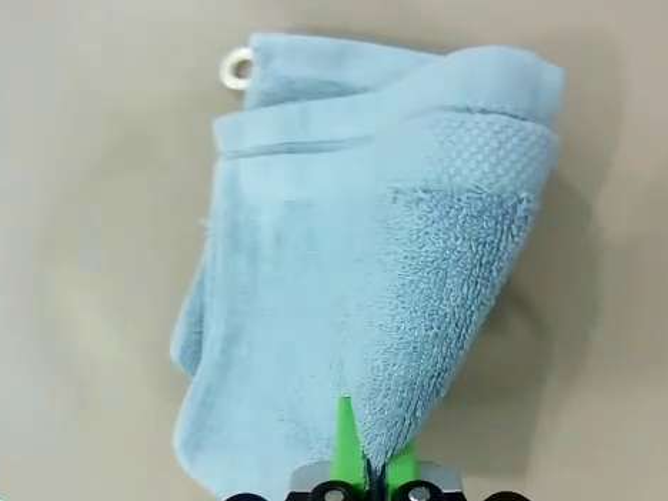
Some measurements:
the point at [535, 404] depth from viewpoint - 0.187 m
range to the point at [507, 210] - 0.131 m
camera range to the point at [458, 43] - 0.197 m
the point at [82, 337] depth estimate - 0.320 m
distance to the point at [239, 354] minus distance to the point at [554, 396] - 0.031 m
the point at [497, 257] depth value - 0.131 m
